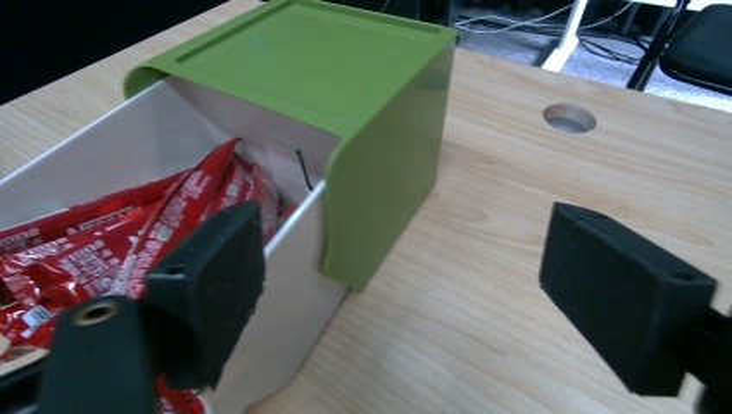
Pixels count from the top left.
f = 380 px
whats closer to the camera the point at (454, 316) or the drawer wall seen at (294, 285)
The drawer wall seen at (294, 285)
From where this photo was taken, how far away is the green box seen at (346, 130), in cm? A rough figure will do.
Roughly 16 cm
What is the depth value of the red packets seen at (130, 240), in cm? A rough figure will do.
Roughly 18 cm
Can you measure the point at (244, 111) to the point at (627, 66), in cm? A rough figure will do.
Roughly 189 cm
